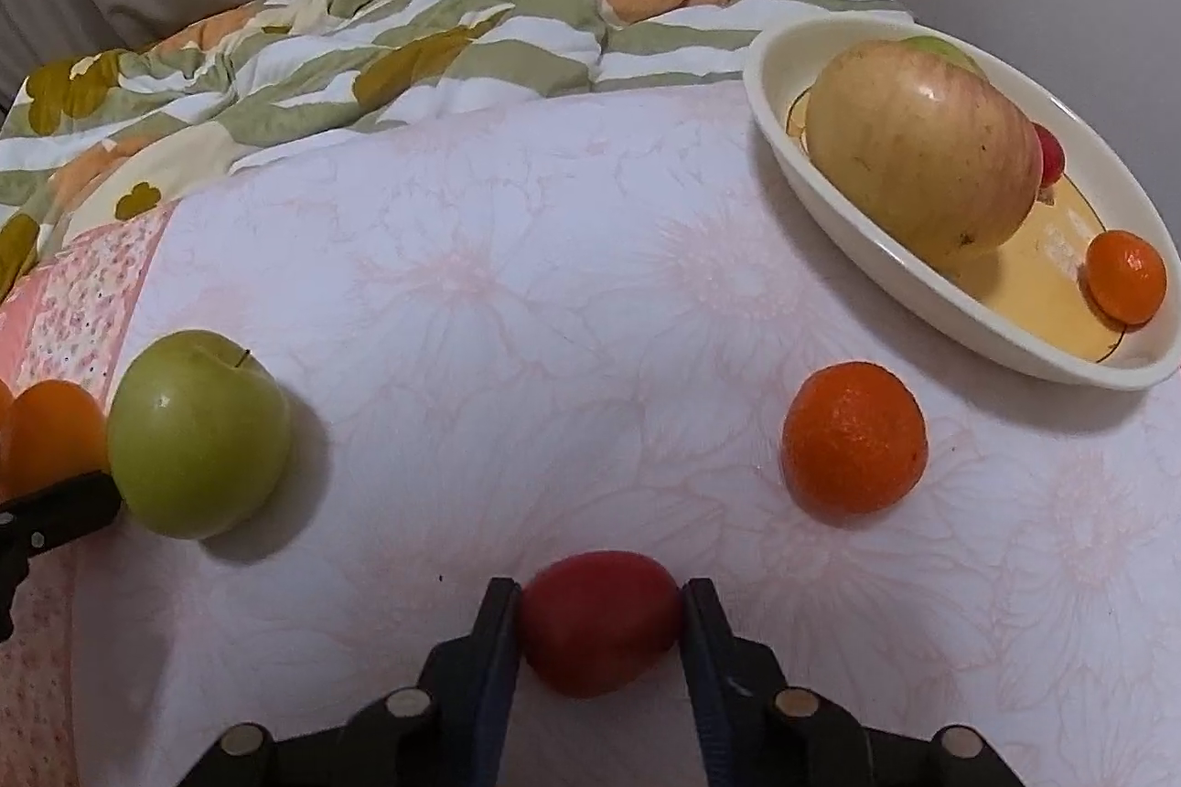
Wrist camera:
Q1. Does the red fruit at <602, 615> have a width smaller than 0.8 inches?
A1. no

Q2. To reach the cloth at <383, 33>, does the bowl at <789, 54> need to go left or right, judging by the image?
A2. left

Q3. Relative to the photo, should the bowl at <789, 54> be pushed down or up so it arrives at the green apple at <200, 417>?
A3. down

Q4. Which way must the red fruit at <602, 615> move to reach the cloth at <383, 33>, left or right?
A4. left

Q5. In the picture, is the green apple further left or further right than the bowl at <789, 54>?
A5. left

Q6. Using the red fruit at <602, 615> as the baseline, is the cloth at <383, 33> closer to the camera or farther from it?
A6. farther

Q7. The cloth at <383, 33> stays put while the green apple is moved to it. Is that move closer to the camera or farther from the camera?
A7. farther

